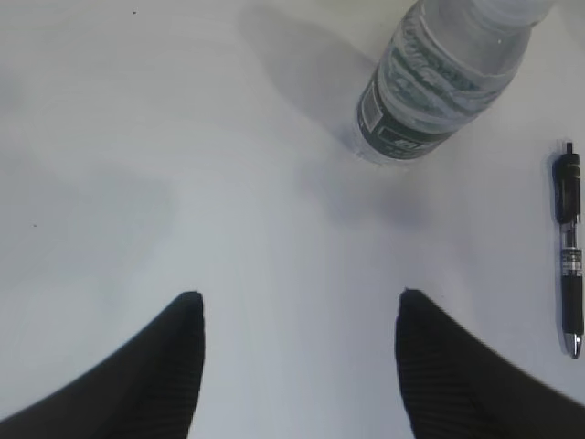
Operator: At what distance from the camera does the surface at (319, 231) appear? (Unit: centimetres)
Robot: 29.1 cm
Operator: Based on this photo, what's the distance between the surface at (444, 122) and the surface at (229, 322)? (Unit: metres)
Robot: 0.171 m
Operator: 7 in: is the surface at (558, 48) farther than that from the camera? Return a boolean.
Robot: true
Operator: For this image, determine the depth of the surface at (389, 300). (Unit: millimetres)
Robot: 287 mm
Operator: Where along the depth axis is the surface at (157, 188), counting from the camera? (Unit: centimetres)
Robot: 28.9 cm
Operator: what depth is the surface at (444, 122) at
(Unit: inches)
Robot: 8.4 in
